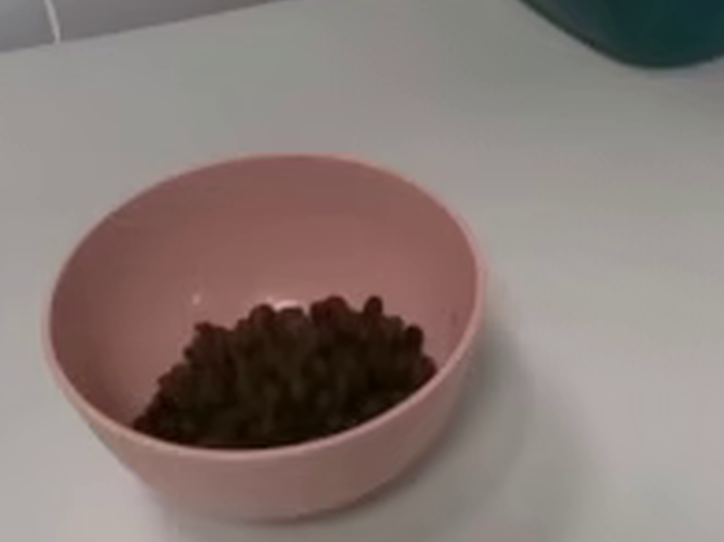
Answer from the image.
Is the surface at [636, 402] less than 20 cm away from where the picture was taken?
no
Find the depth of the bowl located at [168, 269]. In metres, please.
0.450
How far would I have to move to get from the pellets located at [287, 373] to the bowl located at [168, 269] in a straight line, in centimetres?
6.9
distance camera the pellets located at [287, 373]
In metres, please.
0.414
